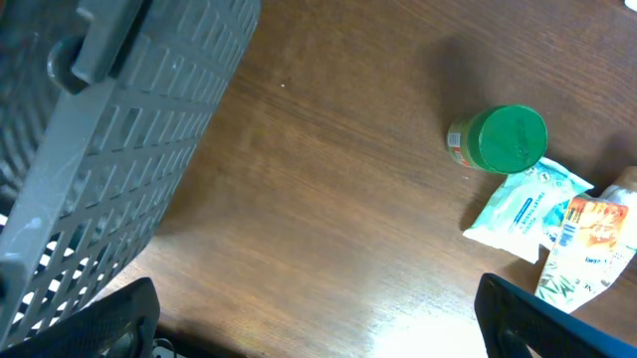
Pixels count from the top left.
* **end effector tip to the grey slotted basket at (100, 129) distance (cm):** 13.1
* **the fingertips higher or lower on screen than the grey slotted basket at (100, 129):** lower
